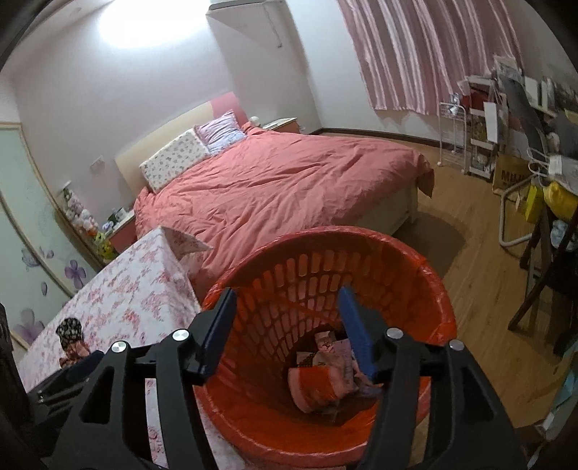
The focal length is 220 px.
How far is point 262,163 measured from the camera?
136.7cm

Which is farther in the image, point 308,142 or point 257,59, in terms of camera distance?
point 257,59

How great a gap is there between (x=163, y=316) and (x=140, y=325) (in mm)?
49

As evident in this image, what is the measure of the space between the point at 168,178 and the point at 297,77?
6.934ft

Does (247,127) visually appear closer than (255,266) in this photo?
No

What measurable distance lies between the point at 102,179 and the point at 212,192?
5.058 ft

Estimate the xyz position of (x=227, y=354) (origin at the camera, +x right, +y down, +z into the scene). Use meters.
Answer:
(-0.077, 0.150, 0.245)

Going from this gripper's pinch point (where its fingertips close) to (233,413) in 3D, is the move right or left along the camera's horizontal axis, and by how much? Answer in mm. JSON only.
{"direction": "left", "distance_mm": 55}

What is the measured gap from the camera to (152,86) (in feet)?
5.26

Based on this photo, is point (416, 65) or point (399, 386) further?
point (416, 65)

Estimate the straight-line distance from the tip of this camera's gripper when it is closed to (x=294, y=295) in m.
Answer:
0.22

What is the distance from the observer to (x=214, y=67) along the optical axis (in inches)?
73.67

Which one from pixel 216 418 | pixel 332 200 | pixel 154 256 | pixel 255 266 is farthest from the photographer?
pixel 332 200

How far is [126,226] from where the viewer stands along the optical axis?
1.70 meters

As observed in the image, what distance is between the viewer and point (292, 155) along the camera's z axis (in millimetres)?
1298

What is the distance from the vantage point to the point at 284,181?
1.05 m

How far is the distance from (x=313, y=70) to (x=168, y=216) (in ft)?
8.39

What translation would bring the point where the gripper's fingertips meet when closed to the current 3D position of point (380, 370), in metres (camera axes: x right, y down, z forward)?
(0.030, 0.009, -0.069)

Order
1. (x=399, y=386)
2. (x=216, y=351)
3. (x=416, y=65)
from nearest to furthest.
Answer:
(x=399, y=386)
(x=216, y=351)
(x=416, y=65)

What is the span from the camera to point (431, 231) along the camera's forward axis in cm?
110.0

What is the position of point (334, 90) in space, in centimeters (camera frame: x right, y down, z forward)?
(58.0, -183.2, 234.6)

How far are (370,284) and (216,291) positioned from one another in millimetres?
213

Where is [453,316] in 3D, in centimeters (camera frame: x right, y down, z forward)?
(14.6, 7.1, 14.7)

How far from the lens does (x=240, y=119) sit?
2.19 m

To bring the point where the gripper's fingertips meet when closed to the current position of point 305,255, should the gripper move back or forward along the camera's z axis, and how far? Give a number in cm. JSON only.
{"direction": "forward", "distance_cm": 18.9}

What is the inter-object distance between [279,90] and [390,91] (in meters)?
1.37

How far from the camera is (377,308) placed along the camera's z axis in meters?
0.32
